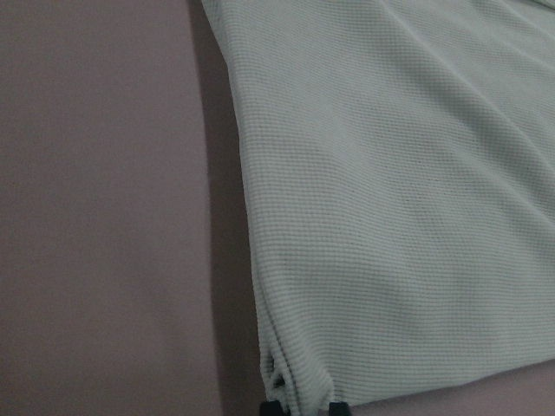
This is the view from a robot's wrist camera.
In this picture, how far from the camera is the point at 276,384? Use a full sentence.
Judging by eye, the point at 276,384 is 14.9 centimeters from the camera.
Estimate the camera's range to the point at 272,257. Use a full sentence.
The camera is separated from the point at 272,257 by 15.5 centimeters.
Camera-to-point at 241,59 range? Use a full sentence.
The range from the camera to the point at 241,59 is 18.7 centimeters.
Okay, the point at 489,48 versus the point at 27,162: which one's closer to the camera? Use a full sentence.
Measured from the camera, the closer of the point at 489,48 and the point at 27,162 is the point at 27,162.
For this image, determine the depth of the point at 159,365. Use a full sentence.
Measured from the camera, the point at 159,365 is 15.4 centimeters away.
